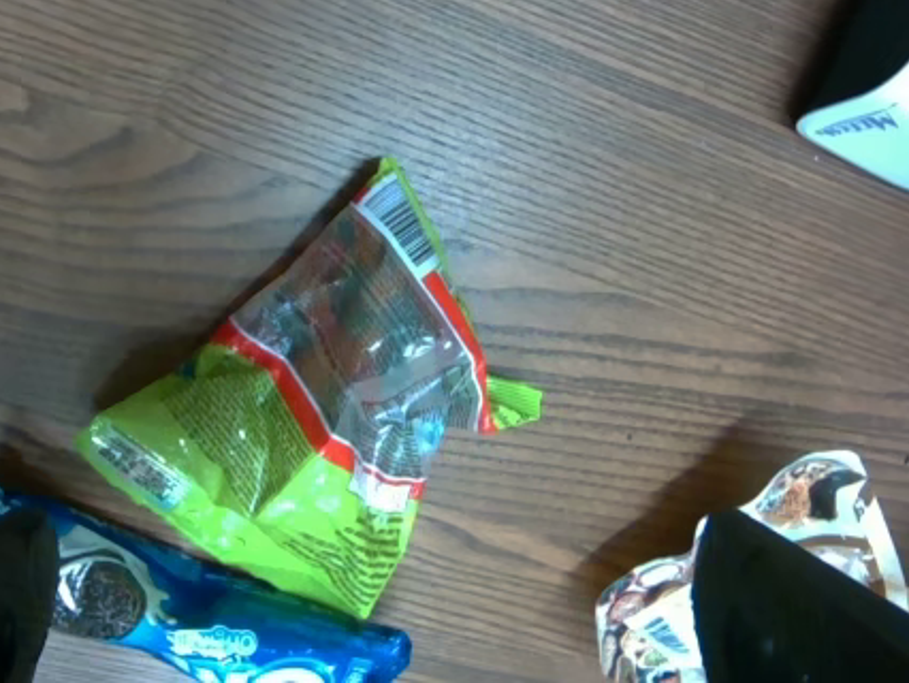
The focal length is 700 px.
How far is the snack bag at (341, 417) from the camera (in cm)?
28.0
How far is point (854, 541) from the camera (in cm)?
31.0
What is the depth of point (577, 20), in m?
0.29
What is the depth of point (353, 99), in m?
0.28
